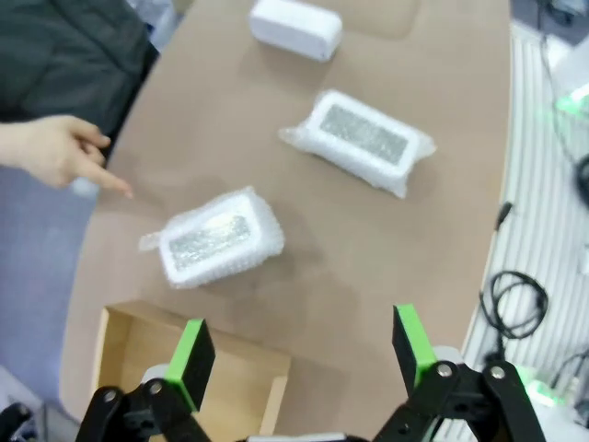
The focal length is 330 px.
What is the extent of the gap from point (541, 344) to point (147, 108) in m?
0.863

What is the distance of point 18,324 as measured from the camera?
4.715ft

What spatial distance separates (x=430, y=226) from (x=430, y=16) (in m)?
0.380

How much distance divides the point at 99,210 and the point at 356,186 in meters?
0.396

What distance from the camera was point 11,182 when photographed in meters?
1.522

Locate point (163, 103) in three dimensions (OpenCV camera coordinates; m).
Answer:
(-0.215, -0.196, 0.483)

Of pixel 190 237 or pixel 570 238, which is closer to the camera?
pixel 190 237

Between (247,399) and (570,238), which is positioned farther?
(570,238)

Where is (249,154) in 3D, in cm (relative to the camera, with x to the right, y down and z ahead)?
(-6.7, -10.2, 46.4)

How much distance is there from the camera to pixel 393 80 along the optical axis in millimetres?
468

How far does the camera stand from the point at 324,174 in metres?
0.454

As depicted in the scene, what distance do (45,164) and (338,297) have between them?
0.398 metres

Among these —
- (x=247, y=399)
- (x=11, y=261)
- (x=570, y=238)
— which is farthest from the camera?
(x=11, y=261)

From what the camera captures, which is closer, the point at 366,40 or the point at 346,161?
the point at 346,161

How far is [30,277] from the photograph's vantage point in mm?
1456

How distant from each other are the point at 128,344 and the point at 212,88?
1.355 ft

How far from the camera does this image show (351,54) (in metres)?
0.477

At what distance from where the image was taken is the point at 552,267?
0.545 metres

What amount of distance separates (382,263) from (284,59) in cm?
34.2

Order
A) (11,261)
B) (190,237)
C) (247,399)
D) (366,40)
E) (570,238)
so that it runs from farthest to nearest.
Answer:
1. (11,261)
2. (570,238)
3. (366,40)
4. (247,399)
5. (190,237)

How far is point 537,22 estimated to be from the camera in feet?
4.621

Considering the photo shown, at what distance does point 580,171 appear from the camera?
54.4cm

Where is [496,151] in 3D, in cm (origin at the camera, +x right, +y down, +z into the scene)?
(30.7, -11.5, 44.5)
